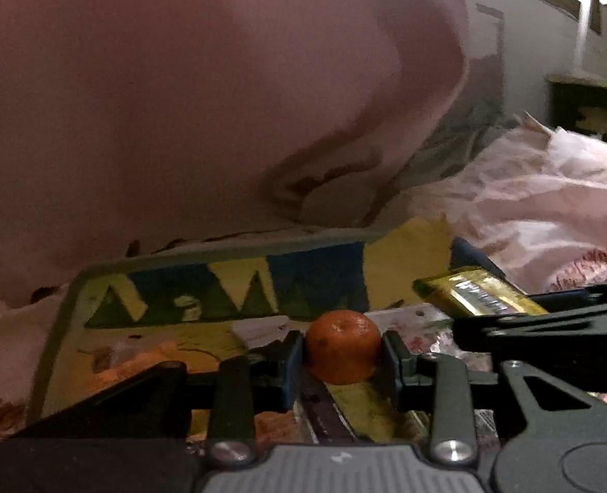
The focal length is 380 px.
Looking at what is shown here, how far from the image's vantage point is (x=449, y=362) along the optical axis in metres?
0.097

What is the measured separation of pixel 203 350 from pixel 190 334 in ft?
0.074

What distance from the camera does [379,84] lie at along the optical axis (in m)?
0.476

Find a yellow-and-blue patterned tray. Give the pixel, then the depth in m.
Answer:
(98, 298), 0.303 m

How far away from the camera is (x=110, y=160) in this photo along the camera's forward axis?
1.498ft

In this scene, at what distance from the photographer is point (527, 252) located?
330 mm

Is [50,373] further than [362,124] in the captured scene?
No

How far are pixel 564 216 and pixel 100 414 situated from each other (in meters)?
0.452

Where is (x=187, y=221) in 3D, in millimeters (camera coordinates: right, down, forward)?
(-167, -36, 529)

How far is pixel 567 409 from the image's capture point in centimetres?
6.6

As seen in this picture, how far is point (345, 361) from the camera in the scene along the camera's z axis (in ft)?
0.453

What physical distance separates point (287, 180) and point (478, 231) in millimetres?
279

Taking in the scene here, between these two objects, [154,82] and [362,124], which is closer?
[154,82]

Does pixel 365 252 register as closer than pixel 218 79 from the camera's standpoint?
Yes

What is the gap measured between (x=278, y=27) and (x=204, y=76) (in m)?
0.110

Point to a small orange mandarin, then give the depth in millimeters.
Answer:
(344, 344), 139 millimeters

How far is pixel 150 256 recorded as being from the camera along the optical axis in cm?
33.4

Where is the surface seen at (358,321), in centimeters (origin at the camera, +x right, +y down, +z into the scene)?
(2.1, 2.9, 14.5)

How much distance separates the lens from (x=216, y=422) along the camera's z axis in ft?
0.234
